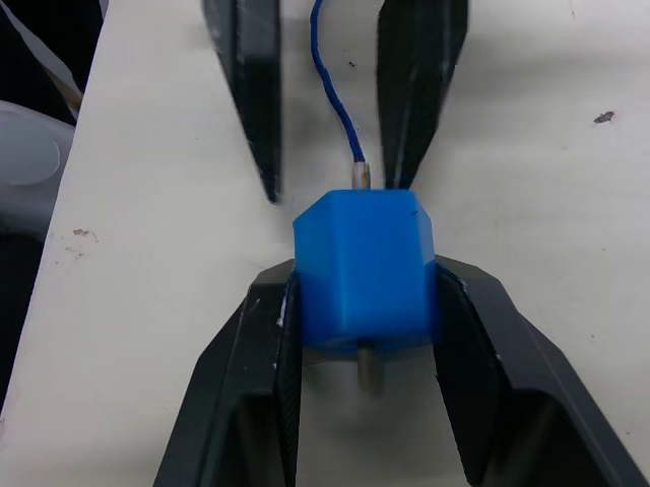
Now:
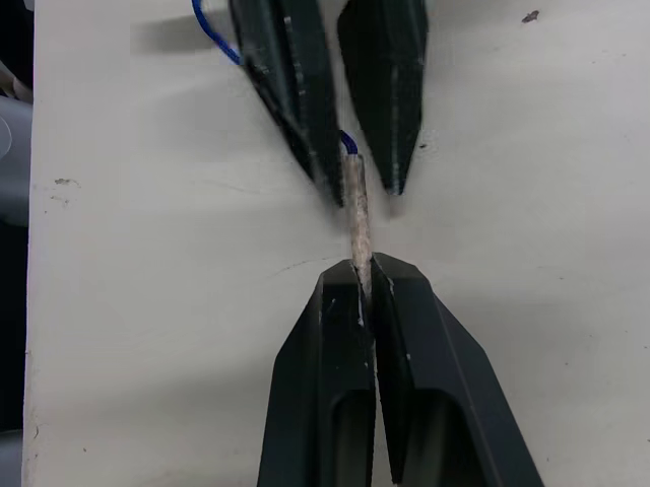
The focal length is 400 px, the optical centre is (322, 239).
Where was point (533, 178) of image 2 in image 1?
[595, 300]
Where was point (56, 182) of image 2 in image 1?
[74, 232]
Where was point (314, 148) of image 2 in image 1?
moved
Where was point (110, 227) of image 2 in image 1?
[118, 290]
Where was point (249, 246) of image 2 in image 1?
hidden
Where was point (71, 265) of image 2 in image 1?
[70, 326]
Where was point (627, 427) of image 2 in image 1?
out of view
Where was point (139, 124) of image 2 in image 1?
[170, 181]
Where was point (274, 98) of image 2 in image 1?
moved
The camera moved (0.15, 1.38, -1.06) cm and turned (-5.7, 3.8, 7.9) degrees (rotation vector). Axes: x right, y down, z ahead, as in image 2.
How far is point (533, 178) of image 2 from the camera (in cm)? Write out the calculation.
Match in image 1: (595, 300)
Lens distortion: small
With the camera's turn undone = (595, 300) rotated by (5.7, -3.8, -7.9) degrees = (559, 224)
Shift in y = 224 - 178 = 46 px
Pixels from centre = 224 - 239 = -15 px
Depth = (focal length * move down - pixels from centre * move ahead) / shift = (400 * 1.38 - (-15) * (-1.06)) / 46 = (552 - 15.9) / 46 = 536.1 / 46 = 11.7 cm
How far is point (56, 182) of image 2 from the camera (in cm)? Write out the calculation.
Match in image 1: (74, 232)
Lens distortion: small
With the camera's turn undone = (74, 232) rotated by (5.7, -3.8, -7.9) degrees = (34, 229)
Shift in y = 229 - 182 = 47 px
Pixels from centre = 229 - 239 = -10 px
Depth = (focal length * move down - pixels from centre * move ahead) / shift = (400 * 1.38 - (-10) * (-1.06)) / 47 = (552 - 10.6) / 47 = 541.4 / 47 = 11.5 cm
